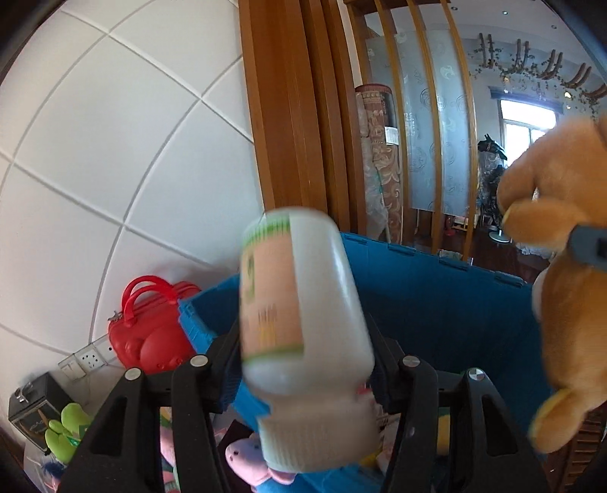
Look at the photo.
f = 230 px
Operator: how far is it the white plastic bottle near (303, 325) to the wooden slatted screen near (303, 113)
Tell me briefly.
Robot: It comes to 75.0 centimetres.
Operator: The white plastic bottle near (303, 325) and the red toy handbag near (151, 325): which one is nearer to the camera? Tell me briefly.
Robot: The white plastic bottle is in front.
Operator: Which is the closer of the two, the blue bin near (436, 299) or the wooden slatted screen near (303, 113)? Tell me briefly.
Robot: The blue bin is nearer the lens.
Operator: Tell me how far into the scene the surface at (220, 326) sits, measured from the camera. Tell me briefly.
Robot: It's about 44.3 centimetres away.
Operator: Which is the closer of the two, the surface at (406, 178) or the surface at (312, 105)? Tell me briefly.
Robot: The surface at (312, 105) sits closer.
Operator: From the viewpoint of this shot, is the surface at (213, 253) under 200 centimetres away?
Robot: Yes.
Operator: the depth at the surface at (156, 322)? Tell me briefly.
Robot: It's roughly 45.6 centimetres from the lens.
